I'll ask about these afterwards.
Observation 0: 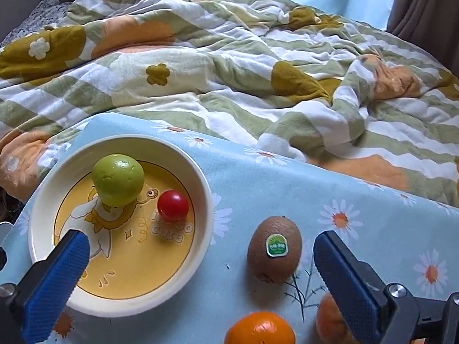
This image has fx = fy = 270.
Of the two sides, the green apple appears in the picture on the left.
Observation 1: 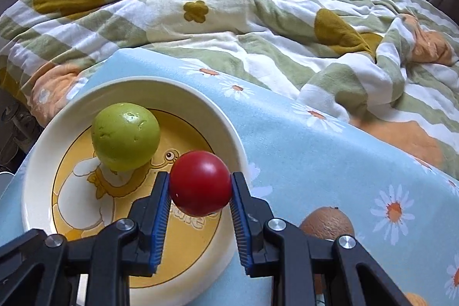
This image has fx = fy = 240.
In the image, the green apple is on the left.
